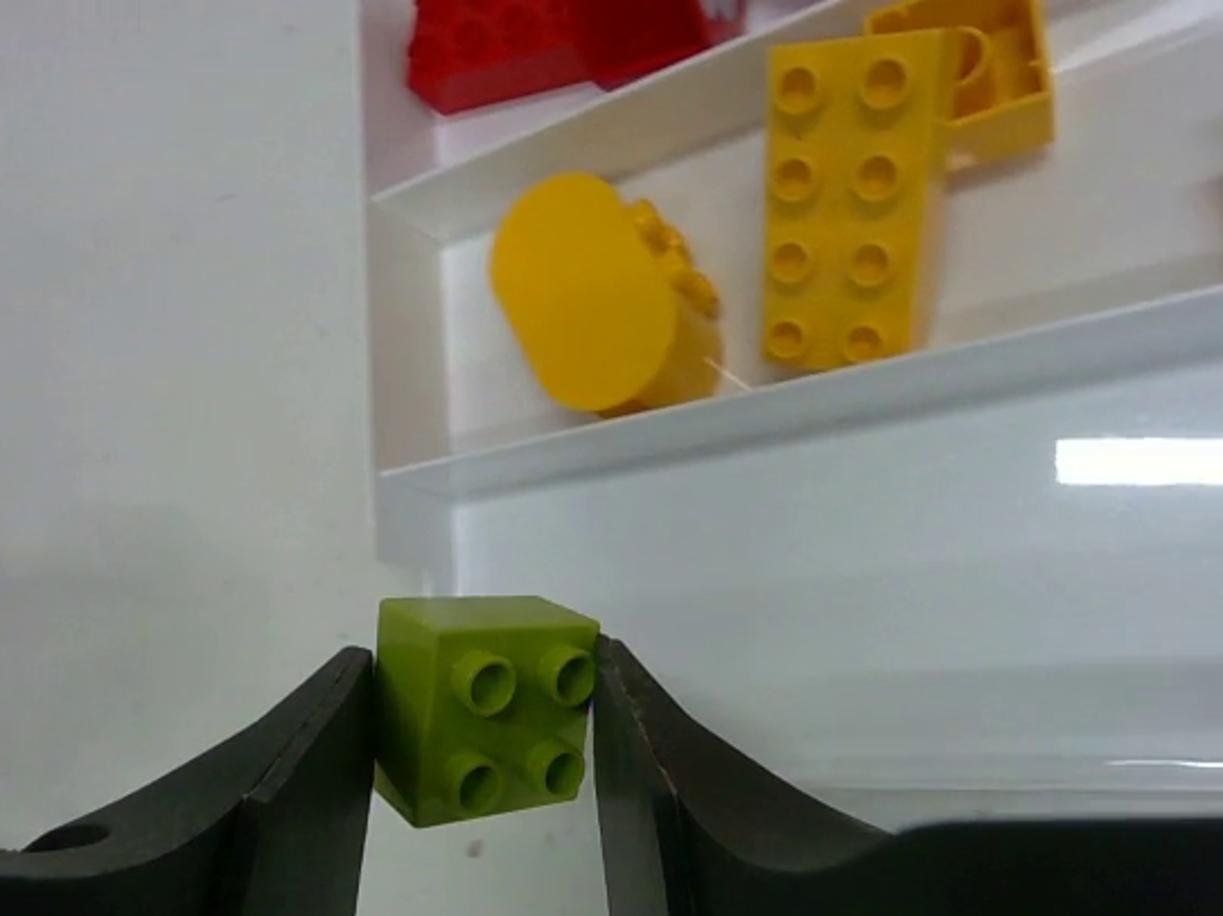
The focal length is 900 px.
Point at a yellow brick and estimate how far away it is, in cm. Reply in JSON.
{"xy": [860, 102], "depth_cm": 16.4}
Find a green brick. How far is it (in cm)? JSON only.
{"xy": [484, 677], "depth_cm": 12.7}
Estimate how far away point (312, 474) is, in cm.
29.6
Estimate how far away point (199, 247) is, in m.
0.339
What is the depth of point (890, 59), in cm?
15.7
